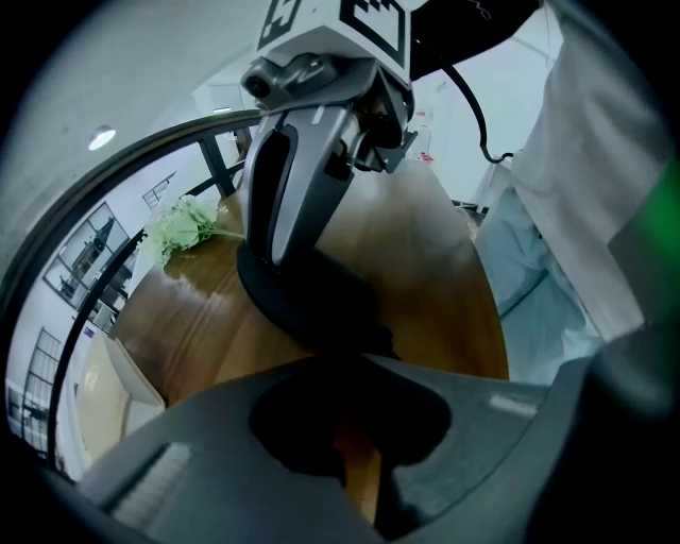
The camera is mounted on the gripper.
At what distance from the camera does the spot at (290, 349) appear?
0.124m

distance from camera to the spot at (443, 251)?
0.181m

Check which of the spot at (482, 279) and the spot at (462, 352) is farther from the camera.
The spot at (482, 279)

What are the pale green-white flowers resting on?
the wooden table

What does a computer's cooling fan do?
It moves air to carry heat away from the parts inside.

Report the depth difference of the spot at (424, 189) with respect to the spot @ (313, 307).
0.198m

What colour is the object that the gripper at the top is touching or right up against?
black

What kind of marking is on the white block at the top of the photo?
black-and-white square marker patterns

